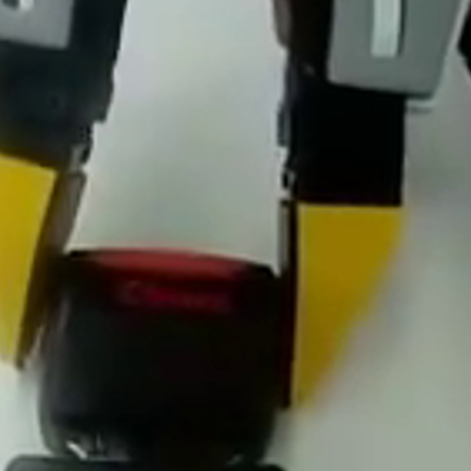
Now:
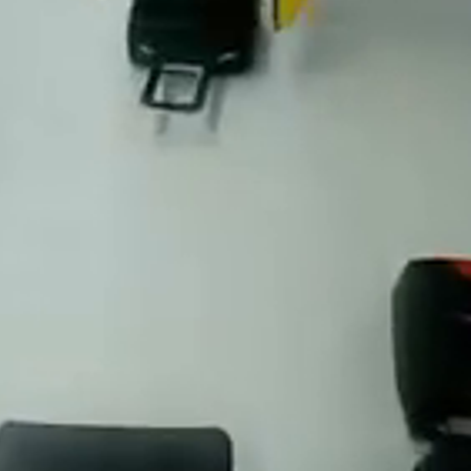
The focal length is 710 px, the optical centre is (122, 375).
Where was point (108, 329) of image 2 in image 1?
out of view
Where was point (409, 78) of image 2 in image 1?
[173, 54]
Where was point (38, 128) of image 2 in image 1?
out of view
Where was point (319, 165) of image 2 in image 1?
hidden
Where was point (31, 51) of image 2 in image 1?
out of view
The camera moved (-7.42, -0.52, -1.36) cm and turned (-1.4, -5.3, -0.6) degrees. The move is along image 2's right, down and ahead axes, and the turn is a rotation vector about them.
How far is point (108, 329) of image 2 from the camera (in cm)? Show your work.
Same point in image 1: out of view, so can't triangulate
Estimated depth ≈ 19.8 cm
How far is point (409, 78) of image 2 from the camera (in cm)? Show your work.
Same point in image 1: (173, 54)
Lens distortion: too large to triangulate
Estimated depth ≈ 25.5 cm
